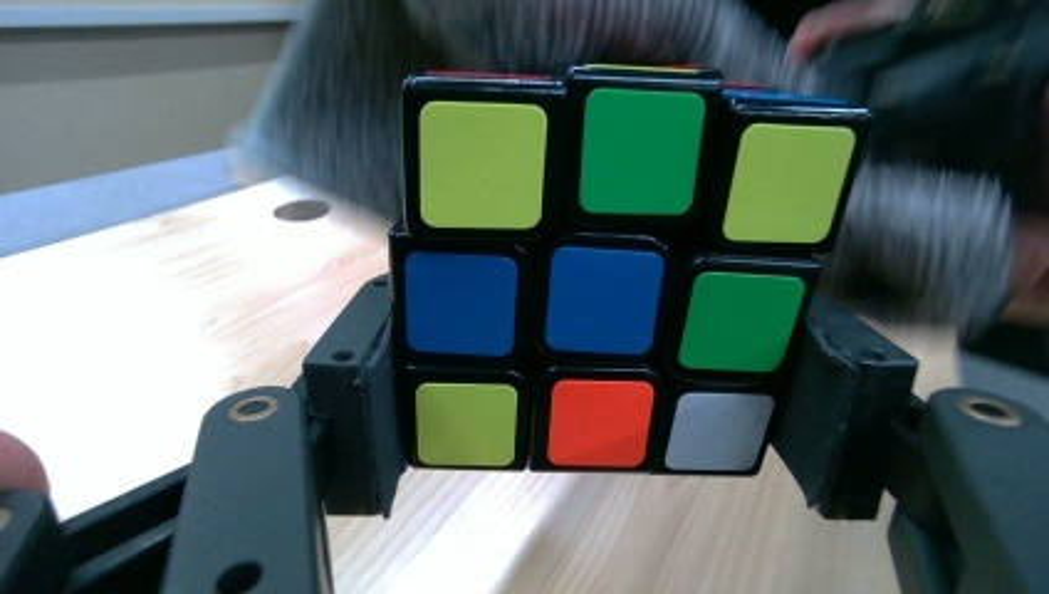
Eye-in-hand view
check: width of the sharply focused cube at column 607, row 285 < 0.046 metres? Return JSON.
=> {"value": false}
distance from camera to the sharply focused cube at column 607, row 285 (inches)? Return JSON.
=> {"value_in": 3.1}
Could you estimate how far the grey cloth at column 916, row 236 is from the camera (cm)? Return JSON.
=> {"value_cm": 14.3}
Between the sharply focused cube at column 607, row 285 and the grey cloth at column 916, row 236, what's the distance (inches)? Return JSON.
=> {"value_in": 4.5}
